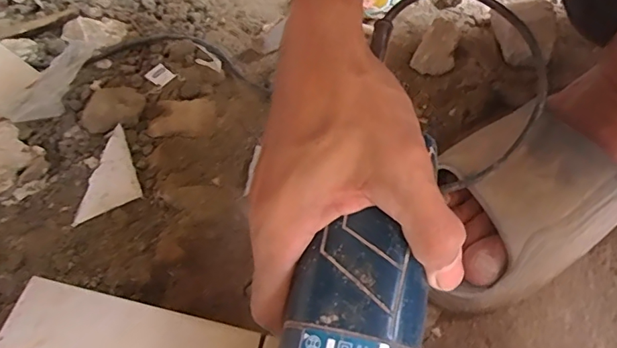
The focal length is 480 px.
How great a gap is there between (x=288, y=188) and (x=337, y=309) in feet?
0.182

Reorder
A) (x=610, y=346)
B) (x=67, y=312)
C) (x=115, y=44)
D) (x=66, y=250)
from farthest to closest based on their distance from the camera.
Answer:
(x=115, y=44) → (x=66, y=250) → (x=610, y=346) → (x=67, y=312)

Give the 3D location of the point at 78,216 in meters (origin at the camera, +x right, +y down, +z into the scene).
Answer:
(-0.192, 0.036, 0.403)

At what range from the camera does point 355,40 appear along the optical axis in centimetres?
22.0

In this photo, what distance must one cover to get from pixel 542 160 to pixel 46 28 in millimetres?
508

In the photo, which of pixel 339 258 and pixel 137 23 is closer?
pixel 339 258

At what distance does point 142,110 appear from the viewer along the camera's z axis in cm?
47.1

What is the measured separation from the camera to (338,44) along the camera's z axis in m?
0.219

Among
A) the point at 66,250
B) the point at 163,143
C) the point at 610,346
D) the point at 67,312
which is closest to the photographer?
the point at 67,312

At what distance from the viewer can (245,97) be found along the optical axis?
488 millimetres

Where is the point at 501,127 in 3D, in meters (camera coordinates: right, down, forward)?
(0.158, -0.038, 0.396)

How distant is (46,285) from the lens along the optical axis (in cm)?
29.3

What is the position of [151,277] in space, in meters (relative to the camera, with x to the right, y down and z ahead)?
(-0.124, 0.081, 0.380)

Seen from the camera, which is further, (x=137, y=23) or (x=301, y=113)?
(x=137, y=23)

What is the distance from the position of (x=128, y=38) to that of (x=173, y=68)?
6.8 cm

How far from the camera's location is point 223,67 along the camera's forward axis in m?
0.515

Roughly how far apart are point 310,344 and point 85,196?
0.286 m

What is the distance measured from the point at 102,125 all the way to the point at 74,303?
8.31 inches

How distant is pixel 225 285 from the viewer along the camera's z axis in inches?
15.16

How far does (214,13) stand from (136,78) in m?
0.125

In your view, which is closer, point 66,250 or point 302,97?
point 302,97

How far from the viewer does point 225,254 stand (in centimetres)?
39.6

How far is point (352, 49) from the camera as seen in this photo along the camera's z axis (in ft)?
0.715
